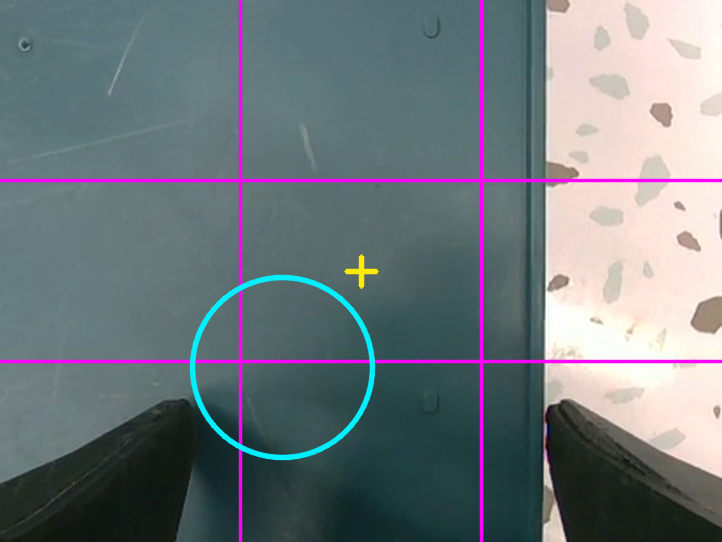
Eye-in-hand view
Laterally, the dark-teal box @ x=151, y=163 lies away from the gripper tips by 48 millimetres to the left.
